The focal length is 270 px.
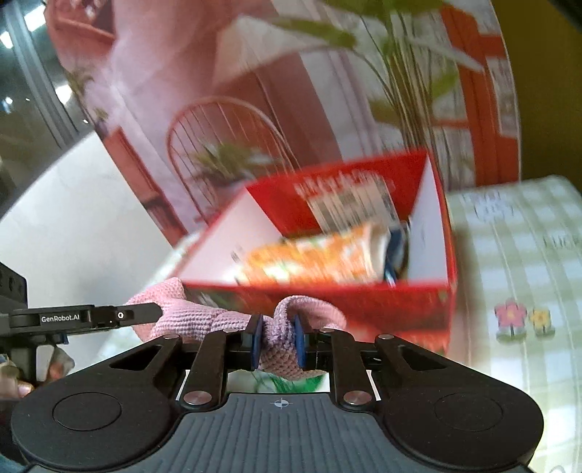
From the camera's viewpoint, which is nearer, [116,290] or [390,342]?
[390,342]

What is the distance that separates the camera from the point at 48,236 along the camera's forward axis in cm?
89.0

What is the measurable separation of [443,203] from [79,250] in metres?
1.313

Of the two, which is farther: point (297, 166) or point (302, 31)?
point (297, 166)

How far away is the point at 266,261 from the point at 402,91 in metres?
0.390

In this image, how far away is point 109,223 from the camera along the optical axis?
1.071 m

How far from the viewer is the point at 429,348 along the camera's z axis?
8.03 inches

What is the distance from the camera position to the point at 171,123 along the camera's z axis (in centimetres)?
67.1

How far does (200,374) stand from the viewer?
66mm

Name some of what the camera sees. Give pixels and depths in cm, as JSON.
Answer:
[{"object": "orange-and-white packet", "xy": [312, 258], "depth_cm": 32.5}, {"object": "open red box", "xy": [363, 302], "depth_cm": 19.4}]

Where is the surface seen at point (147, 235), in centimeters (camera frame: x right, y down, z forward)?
(-61.5, -8.5, 118.5)

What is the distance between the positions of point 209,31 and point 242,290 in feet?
1.850

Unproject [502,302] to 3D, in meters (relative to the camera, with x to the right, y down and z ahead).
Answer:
(0.257, 0.055, 0.228)

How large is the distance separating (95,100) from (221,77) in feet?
1.926

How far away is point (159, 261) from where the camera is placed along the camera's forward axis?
4.068 feet

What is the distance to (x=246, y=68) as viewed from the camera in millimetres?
481

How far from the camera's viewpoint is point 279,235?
19.45 inches

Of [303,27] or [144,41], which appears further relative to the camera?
[144,41]
